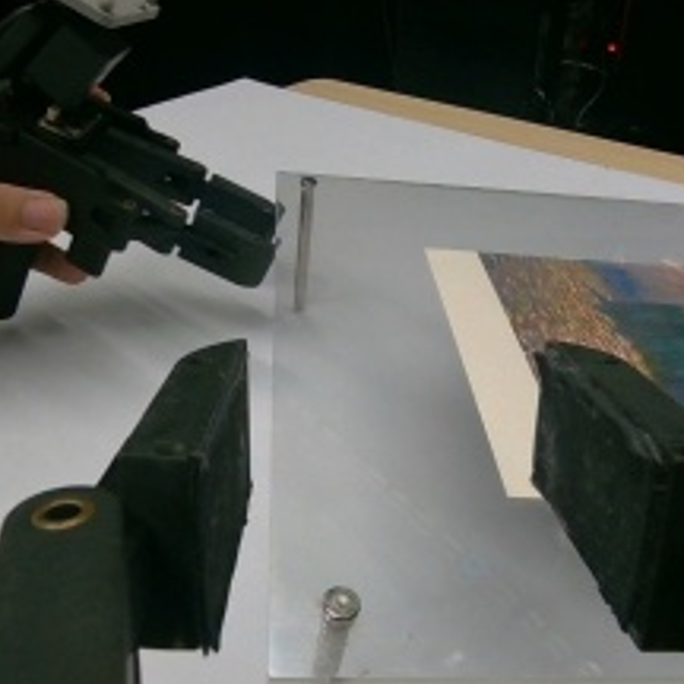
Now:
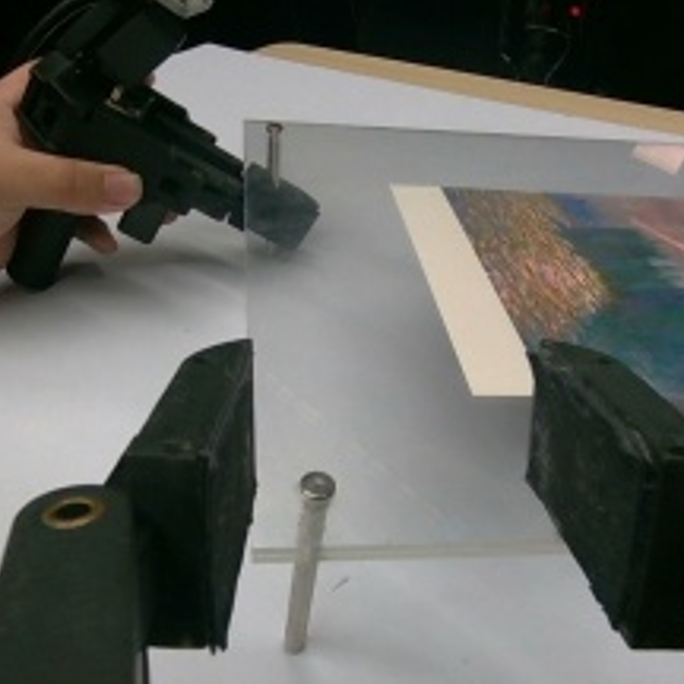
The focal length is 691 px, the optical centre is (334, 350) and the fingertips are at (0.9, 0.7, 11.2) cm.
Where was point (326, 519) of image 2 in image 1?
[347, 643]
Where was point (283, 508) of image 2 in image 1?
[303, 628]
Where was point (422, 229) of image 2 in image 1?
[457, 300]
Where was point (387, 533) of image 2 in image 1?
[411, 663]
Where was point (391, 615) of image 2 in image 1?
out of view
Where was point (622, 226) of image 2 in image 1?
[666, 301]
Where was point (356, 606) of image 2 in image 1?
out of view
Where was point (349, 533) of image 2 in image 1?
[371, 662]
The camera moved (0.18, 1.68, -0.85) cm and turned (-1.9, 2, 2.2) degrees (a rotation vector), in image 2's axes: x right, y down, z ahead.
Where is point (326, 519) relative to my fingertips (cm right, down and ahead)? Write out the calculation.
Match in image 1: (347, 643)
Lens distortion: small
With the camera's turn undone = (347, 643) rotated by (1.9, -2, -2.2) degrees = (334, 616)
Shift in y = 616 − 519 = 97 px
Pixels from centre = 616 − 350 = 266 px
Depth = (focal length × move down − pixels from centre × move ahead) ÷ shift = (691 × 1.68 − 266 × (-0.85)) ÷ 97 = (1160.88 − (-226.1)) ÷ 97 = 1386.98 ÷ 97 = 14.3 cm
Right of the camera = (x − centre x) × depth ÷ focal length = (326 − 334) × 14.3 ÷ 691 = -0.2 cm
Down from the camera = (y − centre y) × depth ÷ focal length = (519 − 350) × 14.3 ÷ 691 = 3.5 cm
Offset = (right, down, depth) − fingertips = (-0.2, 3.5, 14.3) − (0.9, 0.7, 11.2) = (-1.1, 2.8, 3.1) cm
Between the fingers? no
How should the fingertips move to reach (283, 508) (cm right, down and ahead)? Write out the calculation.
Match in image 1: (303, 628)
Lens distortion: small
With the camera's turn undone = (303, 628) rotated by (1.9, -2, -2.2) degrees = (289, 604)
Shift in y = 604 − 508 = 96 px
Pixels from centre = 604 − 350 = 254 px
Depth = (focal length × move down − pixels from centre × move ahead) ÷ shift = (691 × 1.68 − 254 × (-0.85)) ÷ 96 = (1160.88 − (-215.9)) ÷ 96 = 1376.78 ÷ 96 = 14.3 cm
Right of the camera = (x − centre x) × depth ÷ focal length = (283 − 334) × 14.3 ÷ 691 = -1.1 cm
Down from the camera = (y − centre y) × depth ÷ focal length = (508 − 350) × 14.3 ÷ 691 = 3.3 cm
Offset = (right, down, depth) − fingertips = (-1.1, 3.3, 14.3) − (0.9, 0.7, 11.2) = (-2.0, 2.6, 3.1) cm
Between the fingers? no
